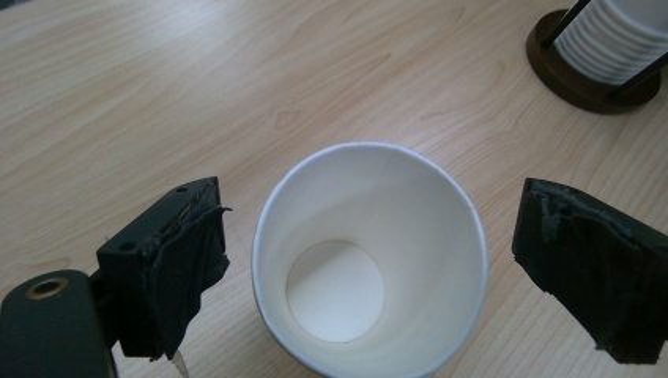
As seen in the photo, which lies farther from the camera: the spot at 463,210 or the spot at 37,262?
The spot at 37,262
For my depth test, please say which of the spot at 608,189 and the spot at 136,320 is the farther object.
The spot at 608,189
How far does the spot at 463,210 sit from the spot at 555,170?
17cm
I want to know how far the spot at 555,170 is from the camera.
24cm
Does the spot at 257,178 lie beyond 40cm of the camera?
No
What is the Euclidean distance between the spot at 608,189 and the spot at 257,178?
24cm
